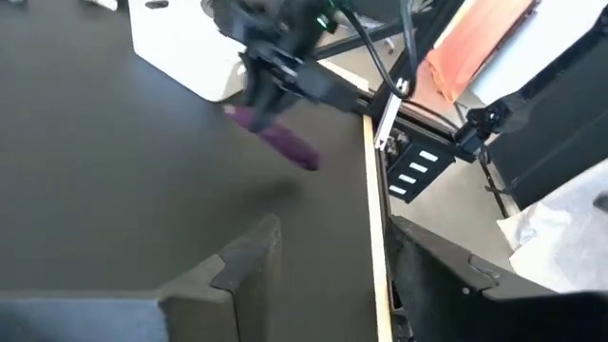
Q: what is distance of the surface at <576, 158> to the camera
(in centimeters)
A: 243.2 cm
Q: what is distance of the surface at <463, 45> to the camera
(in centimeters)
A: 380.1 cm
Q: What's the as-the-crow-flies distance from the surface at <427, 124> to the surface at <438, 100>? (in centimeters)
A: 329.3 cm
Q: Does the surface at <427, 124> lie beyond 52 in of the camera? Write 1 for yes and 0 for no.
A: 0
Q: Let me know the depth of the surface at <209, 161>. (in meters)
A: 0.418 m
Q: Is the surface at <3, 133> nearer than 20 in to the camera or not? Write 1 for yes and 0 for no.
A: 1
